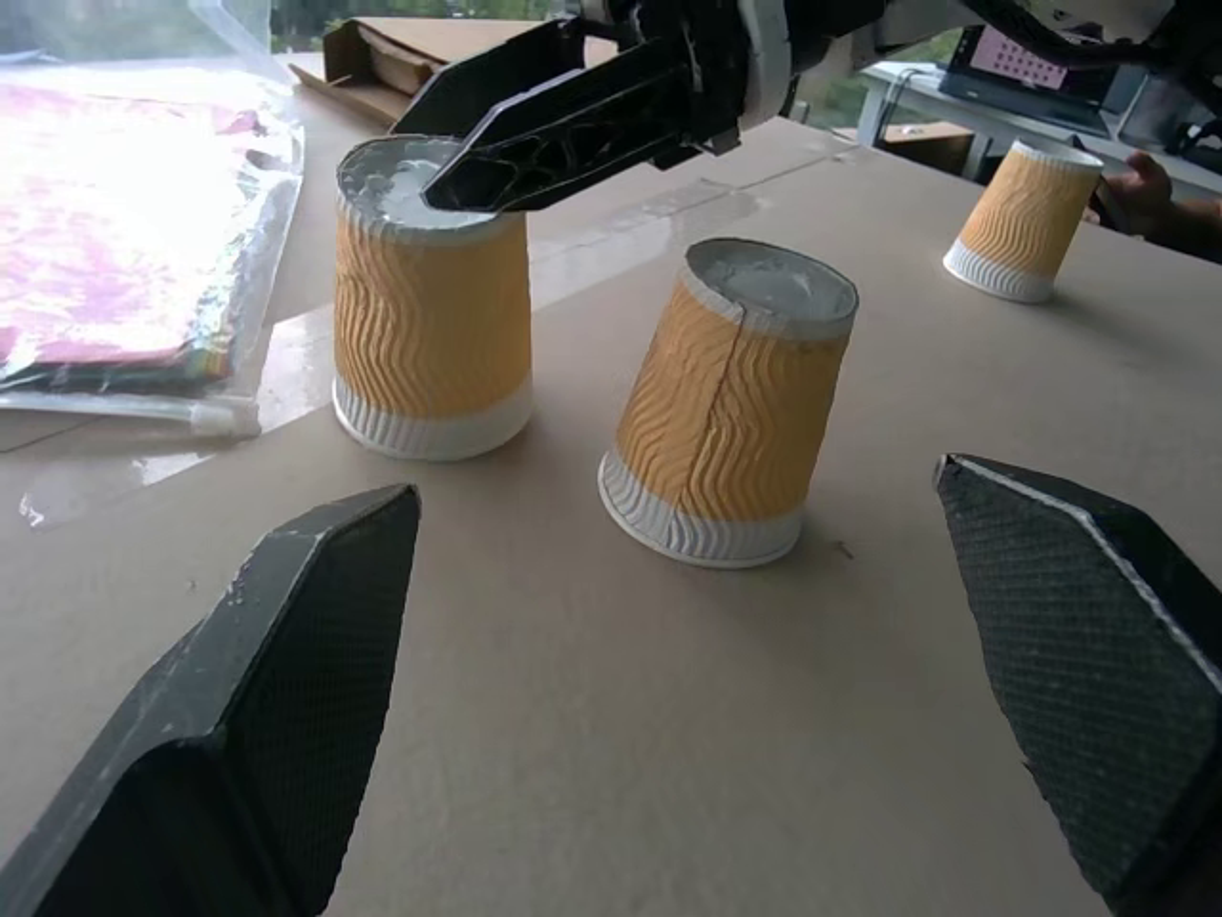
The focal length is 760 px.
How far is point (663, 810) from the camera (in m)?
0.16
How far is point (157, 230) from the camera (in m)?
0.30
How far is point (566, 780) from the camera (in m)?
0.17
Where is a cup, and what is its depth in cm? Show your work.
Position in the image: (707, 469)
Edge pixels: (683, 561), (764, 245)
Size in pixels = √((764 − 683)² + (561 − 245)²) = 326 px
True size ≈ 9.6 cm
Depth = focal length × true size / size in pixels = 760 × 9.6 / 326 = 22.4 cm
